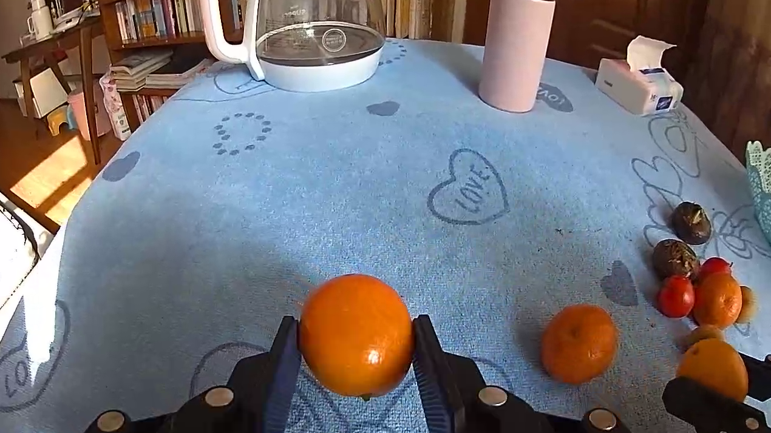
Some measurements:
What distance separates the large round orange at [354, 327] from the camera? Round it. Looking through the camera, the large round orange at [354, 327] is about 10 cm away.
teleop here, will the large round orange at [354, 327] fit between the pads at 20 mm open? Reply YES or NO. NO
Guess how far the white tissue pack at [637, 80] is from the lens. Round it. Seen from the camera, the white tissue pack at [637, 80] lies at a depth of 36 cm.
